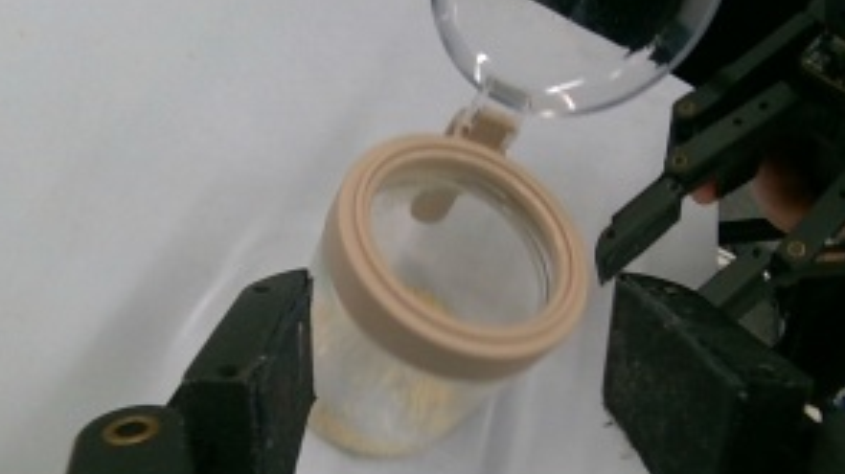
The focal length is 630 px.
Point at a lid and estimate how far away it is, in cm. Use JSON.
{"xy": [567, 35], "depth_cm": 18.6}
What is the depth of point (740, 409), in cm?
7.1
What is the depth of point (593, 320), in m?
0.314
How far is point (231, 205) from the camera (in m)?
0.275
